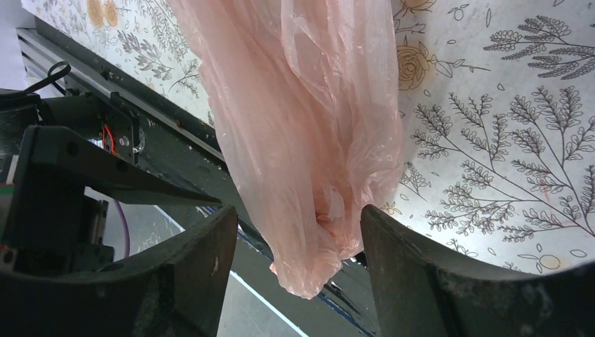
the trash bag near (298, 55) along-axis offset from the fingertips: 0.068 m
